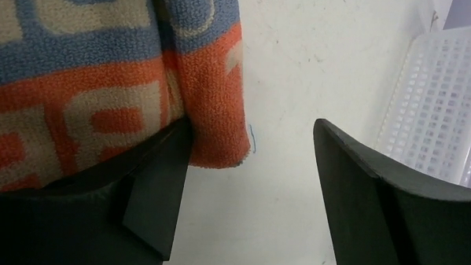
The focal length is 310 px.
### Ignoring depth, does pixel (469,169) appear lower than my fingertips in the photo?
Yes.

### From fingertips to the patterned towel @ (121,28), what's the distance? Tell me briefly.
Something like 7.4 centimeters.

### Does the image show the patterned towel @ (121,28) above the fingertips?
Yes.

